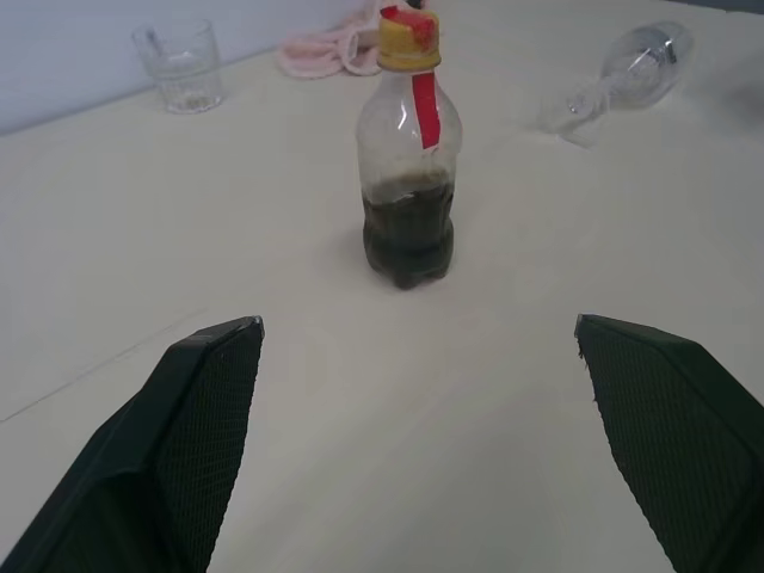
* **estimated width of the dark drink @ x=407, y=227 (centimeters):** 5.6
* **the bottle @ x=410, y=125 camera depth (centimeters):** 24.5
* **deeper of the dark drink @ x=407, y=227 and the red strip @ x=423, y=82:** dark drink
